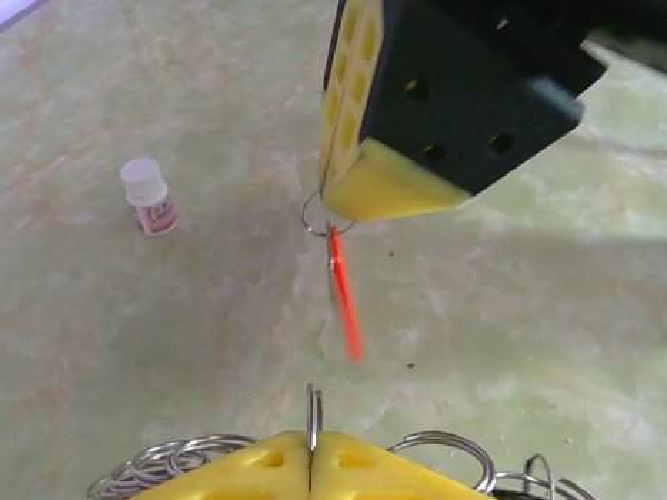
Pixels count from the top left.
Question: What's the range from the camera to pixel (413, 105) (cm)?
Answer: Depth: 13.1 cm.

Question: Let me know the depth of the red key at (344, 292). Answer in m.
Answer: It's roughly 0.355 m from the lens.

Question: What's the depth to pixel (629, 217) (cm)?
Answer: Maybe 40.0 cm.

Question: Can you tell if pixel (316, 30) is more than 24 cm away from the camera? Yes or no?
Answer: yes

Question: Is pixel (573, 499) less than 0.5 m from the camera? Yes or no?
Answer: yes

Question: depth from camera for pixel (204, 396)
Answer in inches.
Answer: 12.4 in or so.

